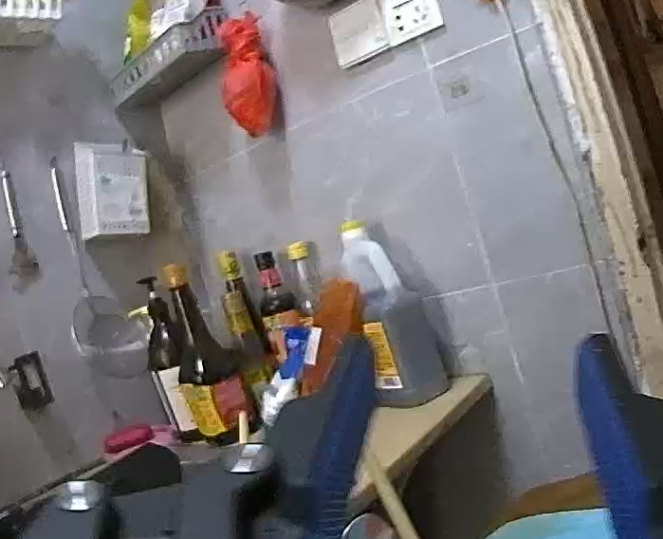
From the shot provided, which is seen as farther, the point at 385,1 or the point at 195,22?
the point at 195,22

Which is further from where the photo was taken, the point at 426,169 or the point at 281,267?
the point at 281,267

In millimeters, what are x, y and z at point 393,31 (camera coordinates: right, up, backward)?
(76, 322, -745)

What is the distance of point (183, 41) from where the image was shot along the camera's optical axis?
86.4 centimetres

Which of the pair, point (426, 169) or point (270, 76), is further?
point (270, 76)

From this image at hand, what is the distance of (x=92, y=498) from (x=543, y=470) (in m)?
0.795

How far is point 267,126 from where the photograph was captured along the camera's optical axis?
2.879 feet

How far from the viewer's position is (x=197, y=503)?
0.084 meters

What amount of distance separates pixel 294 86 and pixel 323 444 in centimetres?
84.6

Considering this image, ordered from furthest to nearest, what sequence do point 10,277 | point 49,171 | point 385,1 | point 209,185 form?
point 209,185
point 49,171
point 10,277
point 385,1

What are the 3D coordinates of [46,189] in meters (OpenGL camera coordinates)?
(-0.496, 0.118, -0.907)

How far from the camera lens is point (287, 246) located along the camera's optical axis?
0.960 m

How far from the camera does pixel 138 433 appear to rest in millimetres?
905

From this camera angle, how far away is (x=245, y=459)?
0.094 metres

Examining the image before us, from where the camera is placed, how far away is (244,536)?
0.079 meters

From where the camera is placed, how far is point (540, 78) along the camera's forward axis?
2.120ft

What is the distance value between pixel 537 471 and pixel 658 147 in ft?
3.918

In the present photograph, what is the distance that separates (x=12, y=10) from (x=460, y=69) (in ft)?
2.310

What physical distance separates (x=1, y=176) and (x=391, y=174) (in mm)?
640

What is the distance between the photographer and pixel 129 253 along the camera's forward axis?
99.7 cm

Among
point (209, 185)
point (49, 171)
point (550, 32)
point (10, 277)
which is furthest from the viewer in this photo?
point (209, 185)

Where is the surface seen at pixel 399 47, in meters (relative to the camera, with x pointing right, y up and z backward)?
(0.086, 0.301, -0.751)

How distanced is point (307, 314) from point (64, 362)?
0.417 meters
